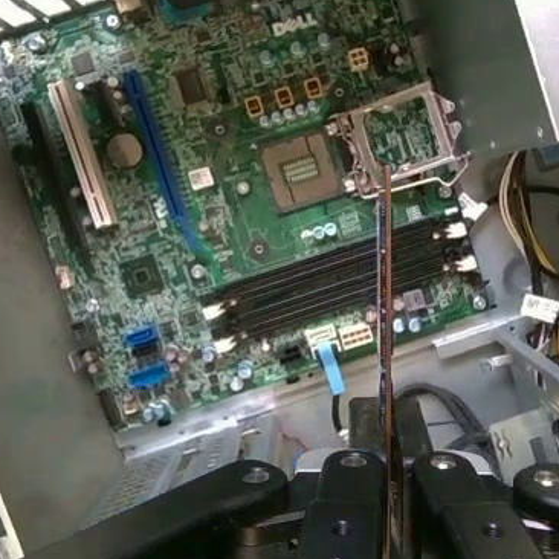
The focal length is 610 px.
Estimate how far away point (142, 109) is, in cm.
34.6
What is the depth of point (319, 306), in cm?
36.3
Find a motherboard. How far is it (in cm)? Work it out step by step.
Location: (200, 148)
Edge pixels: (42, 232), (451, 108)
Size in pixels = √((451 − 42)² + (232 − 108)²) = 427 px
Actual size ≈ 25.0 cm
Distance from the camera = focal length × actual size / size in pixels = 610 × 25.0 / 427 = 35.7 cm
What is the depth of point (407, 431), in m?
0.14
